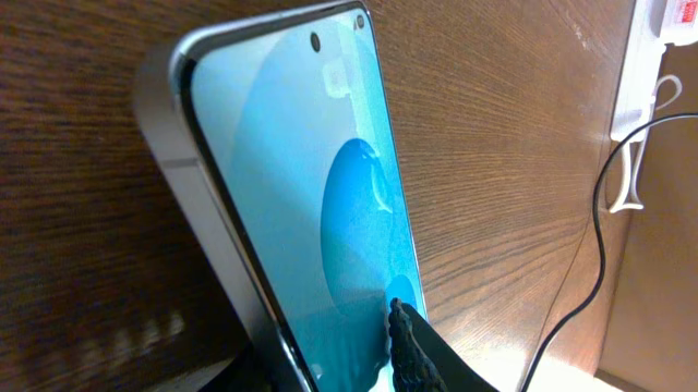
- Estimate the left/right move needed to align the gripper with the phone.
- Left by 13 millimetres
- Up or down in my own frame, to aim at the phone?
- Up
